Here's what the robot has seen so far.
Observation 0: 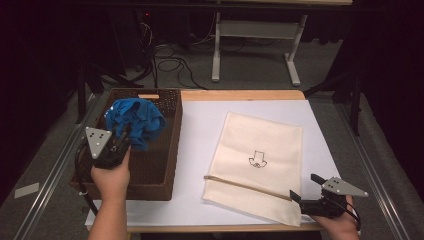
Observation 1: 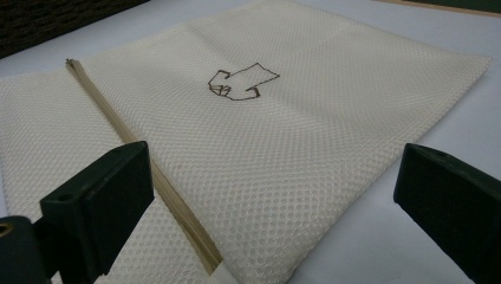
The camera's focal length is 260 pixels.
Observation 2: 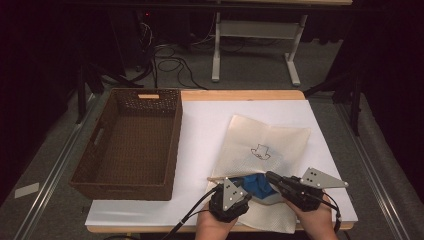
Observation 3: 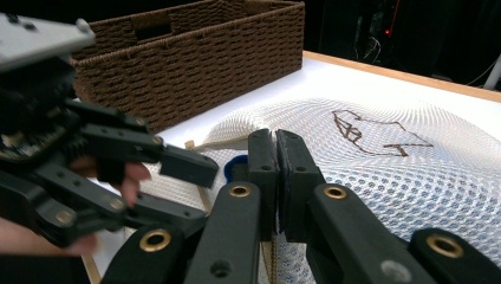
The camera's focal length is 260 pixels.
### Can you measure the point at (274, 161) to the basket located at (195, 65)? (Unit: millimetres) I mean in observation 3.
approx. 309 mm

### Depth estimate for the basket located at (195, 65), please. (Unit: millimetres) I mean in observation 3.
approx. 364 mm

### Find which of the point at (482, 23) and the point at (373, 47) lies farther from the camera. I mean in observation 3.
the point at (373, 47)

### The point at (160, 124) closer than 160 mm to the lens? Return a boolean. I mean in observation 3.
false

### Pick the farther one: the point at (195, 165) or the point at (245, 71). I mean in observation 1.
the point at (245, 71)

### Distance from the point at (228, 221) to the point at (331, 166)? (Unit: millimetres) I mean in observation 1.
approx. 74 mm

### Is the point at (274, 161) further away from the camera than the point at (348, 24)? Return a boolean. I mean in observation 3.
false

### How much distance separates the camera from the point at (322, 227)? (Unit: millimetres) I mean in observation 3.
approx. 64 mm

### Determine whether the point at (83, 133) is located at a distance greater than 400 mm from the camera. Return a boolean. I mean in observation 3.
false

